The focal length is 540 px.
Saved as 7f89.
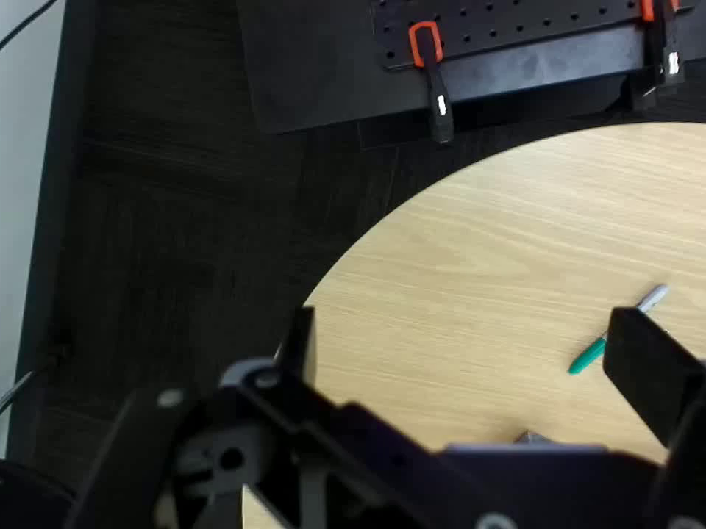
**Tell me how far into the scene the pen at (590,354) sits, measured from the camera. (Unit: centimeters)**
It's about 57.8 cm away.

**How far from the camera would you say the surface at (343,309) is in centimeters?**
About 63.2 cm.

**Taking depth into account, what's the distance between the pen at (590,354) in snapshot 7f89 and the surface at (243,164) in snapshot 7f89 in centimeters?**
Roughly 105.8 cm.

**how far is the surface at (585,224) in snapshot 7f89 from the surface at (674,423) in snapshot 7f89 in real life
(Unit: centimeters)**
Straight line: 48.7 cm.

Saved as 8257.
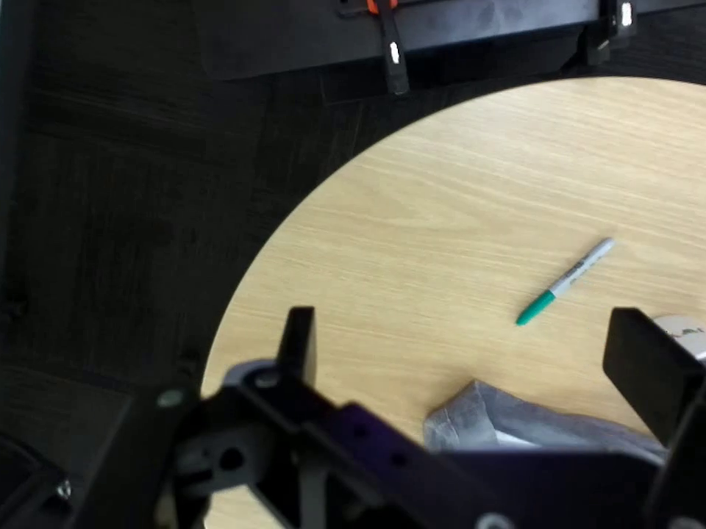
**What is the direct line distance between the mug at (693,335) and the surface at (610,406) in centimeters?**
About 13.3 cm apart.

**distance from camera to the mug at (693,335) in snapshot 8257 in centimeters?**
Approximately 52.7 cm.

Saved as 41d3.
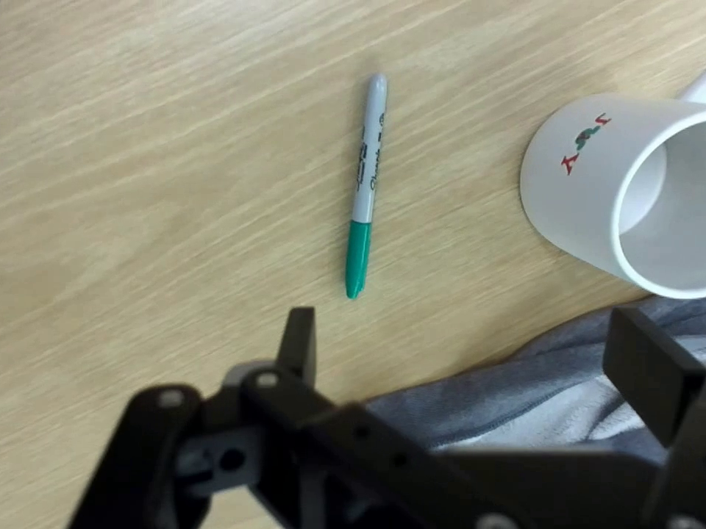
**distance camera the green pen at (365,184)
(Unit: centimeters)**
It's about 31.9 cm away.

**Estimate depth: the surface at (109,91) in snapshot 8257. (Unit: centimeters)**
The surface at (109,91) in snapshot 8257 sits about 138.4 cm away.

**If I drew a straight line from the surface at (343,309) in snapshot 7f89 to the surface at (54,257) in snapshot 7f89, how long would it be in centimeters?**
Straight line: 120.9 cm.

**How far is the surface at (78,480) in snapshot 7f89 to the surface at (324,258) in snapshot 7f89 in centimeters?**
Somewhere around 99.9 cm.

